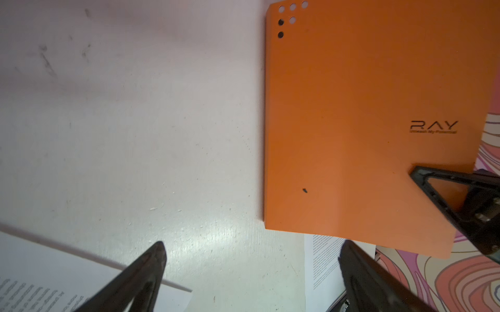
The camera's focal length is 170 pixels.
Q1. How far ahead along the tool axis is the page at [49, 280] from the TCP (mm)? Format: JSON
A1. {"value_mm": 31}

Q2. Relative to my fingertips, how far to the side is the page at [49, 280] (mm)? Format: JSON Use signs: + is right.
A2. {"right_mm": -176}

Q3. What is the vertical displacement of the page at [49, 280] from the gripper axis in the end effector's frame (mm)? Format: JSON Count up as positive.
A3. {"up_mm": -74}

